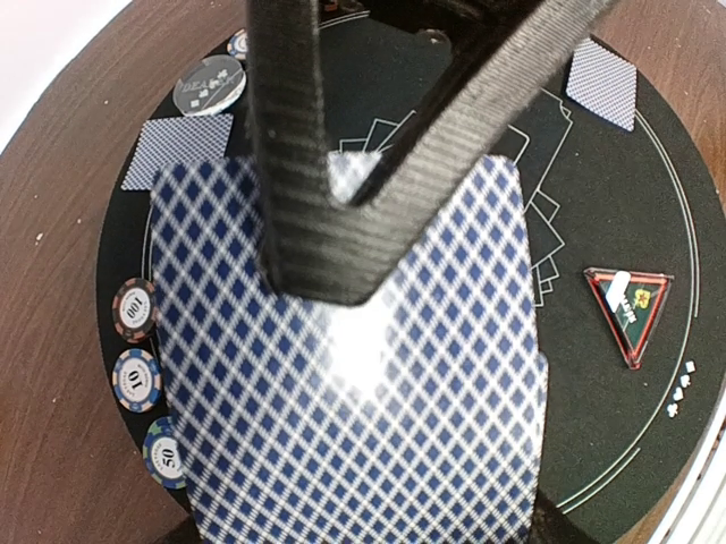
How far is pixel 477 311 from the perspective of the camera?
0.192 ft

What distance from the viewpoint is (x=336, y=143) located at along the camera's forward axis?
0.238 m

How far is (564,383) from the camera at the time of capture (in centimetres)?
19.9

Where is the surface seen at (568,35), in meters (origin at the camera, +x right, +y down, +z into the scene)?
(0.029, -0.037, 0.043)

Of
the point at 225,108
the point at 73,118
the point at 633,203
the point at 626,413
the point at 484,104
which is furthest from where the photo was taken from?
the point at 73,118

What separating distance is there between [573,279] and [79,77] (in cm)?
49.5

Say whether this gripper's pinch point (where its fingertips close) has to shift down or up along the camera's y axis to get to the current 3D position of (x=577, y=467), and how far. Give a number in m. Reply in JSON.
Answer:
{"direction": "down", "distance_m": 0.057}

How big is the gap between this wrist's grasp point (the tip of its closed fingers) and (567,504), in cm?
16.7

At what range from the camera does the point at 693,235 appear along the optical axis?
21.2 centimetres

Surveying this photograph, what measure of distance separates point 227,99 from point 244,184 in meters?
0.247

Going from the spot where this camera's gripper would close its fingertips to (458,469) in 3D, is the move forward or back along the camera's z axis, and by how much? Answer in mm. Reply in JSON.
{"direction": "back", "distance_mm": 33}

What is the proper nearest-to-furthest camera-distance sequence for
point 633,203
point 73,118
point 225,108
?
point 633,203 → point 225,108 → point 73,118

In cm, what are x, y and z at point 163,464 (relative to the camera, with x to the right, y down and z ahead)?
(-12.7, 11.0, 19.1)

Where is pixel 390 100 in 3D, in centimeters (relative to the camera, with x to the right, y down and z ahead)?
(1.3, -12.7, 24.4)

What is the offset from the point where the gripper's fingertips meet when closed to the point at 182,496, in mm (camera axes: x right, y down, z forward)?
(-121, 82, 101)

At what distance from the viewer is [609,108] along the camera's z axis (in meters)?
0.235

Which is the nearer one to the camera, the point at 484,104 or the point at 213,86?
the point at 484,104

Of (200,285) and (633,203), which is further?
(633,203)

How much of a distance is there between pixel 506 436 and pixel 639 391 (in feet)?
0.658

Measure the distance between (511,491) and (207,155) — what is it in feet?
0.866

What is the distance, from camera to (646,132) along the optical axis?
231mm

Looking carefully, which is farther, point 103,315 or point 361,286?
point 103,315

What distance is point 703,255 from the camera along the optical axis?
8.20 inches

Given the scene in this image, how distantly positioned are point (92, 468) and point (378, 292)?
284mm

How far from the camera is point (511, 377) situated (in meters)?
0.060

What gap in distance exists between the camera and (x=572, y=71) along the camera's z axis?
0.792 ft

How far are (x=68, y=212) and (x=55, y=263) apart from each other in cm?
4.5
